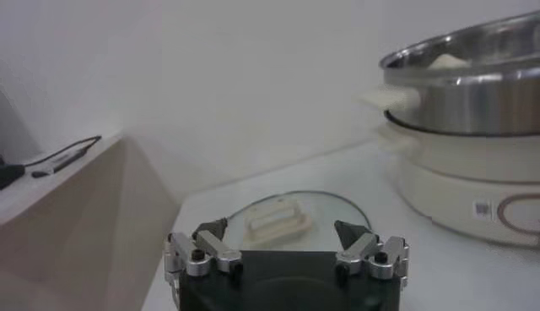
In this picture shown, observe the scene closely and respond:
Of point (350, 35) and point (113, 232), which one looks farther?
point (113, 232)

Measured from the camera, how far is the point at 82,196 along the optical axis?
677 mm

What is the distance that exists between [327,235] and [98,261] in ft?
2.18

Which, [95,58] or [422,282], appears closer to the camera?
[422,282]

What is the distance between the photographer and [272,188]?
612 millimetres

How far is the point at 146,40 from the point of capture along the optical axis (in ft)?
1.84

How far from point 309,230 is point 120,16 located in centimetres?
54.1

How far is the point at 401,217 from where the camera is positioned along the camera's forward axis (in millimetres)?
418

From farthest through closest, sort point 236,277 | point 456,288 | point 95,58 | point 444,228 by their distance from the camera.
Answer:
point 95,58, point 444,228, point 456,288, point 236,277

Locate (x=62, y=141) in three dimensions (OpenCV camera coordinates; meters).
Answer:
(-0.476, -0.034, 0.627)

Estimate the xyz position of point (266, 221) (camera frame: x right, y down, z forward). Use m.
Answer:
(-0.008, 0.098, 0.421)

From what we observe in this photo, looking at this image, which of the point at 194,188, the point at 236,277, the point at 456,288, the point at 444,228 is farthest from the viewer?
the point at 194,188

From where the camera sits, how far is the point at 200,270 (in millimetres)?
145

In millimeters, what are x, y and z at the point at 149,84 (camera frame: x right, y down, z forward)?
(-261, -156, 594)

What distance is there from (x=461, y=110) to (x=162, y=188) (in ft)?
2.07

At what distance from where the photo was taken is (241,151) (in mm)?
668

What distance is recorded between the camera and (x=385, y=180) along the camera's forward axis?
20.16 inches

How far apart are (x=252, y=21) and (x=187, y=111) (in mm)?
238

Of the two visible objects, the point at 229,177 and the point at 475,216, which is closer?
the point at 475,216

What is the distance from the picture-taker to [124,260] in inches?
29.77

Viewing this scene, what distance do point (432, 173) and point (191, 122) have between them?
48.8 centimetres

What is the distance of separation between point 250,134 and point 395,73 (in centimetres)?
38.0

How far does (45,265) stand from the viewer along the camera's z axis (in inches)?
29.07
